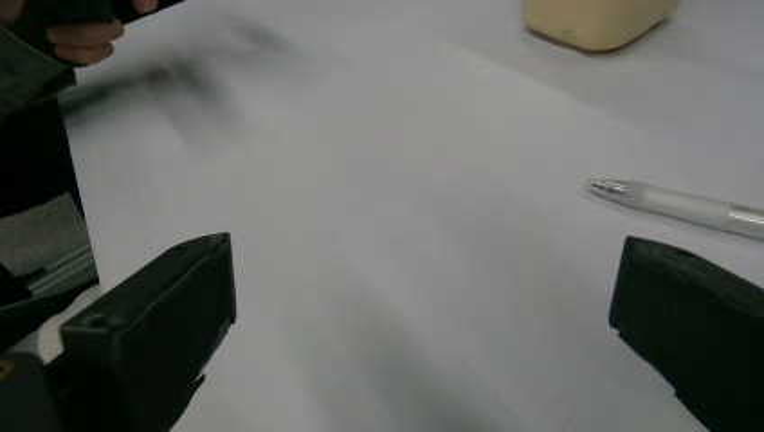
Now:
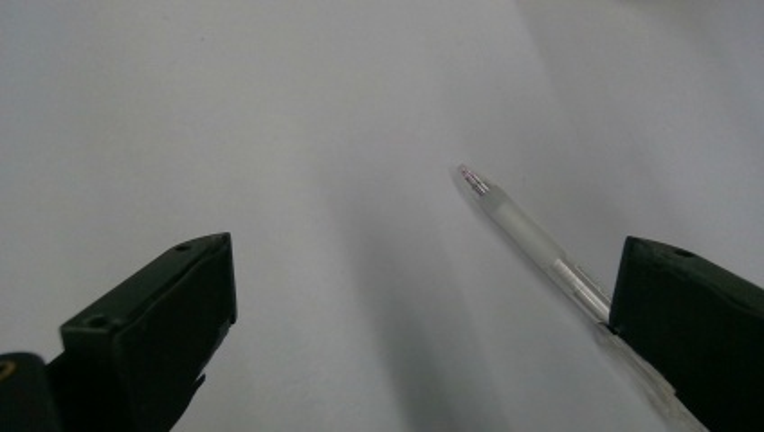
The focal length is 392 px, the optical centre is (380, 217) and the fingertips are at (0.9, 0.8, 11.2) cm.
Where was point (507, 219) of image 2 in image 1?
[656, 202]
